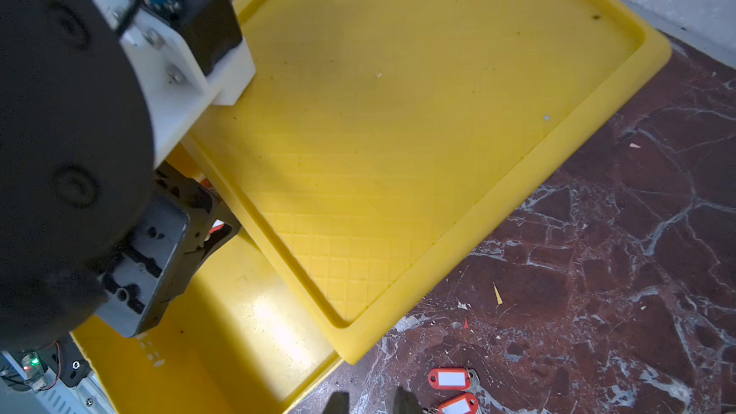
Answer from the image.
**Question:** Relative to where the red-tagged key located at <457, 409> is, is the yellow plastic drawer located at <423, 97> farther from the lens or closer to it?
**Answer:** Closer

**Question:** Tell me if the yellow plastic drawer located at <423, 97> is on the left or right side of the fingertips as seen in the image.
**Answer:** Right

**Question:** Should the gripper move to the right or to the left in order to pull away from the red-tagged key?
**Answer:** Left

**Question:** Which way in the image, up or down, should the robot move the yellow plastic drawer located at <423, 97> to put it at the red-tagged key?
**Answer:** Down

